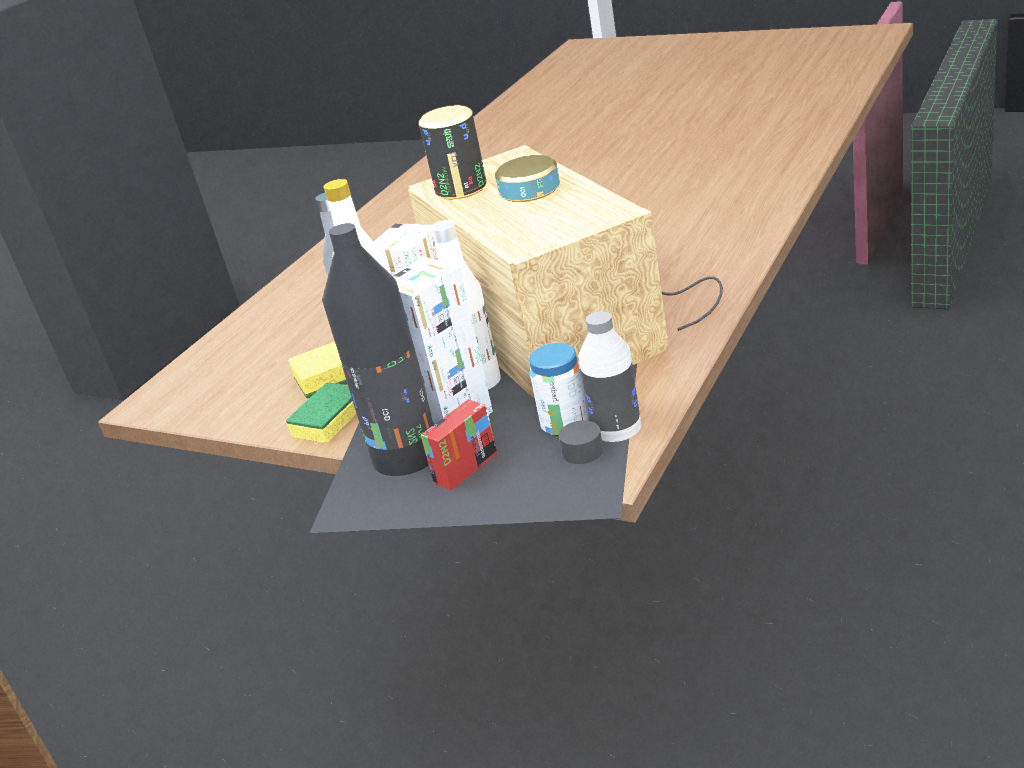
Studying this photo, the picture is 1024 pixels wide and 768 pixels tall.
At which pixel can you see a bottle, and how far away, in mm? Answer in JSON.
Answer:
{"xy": [609, 380], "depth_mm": 1328}

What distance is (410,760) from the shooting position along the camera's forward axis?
82.46 inches

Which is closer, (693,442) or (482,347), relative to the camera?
(482,347)

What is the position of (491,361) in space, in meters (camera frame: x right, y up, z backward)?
(-0.027, 0.030, -1.516)

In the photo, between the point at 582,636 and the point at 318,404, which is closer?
the point at 318,404

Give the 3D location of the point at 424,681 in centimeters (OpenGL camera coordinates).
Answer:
(-17.2, -58.5, -225.5)

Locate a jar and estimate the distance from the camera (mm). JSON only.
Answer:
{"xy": [557, 386], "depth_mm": 1359}

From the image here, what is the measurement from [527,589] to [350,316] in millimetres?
1272

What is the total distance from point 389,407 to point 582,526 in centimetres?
129.5

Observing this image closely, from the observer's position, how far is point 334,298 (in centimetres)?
128.2

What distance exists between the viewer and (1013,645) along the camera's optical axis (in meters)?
2.064

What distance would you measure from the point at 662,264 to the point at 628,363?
44.9 centimetres

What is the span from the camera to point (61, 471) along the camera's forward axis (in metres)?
3.185

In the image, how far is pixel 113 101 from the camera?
3.327m

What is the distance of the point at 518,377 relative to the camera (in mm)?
1513

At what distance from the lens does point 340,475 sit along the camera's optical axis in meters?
1.420

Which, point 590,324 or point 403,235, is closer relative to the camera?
point 590,324

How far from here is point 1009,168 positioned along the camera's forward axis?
370.1 cm

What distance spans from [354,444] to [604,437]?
0.329 meters
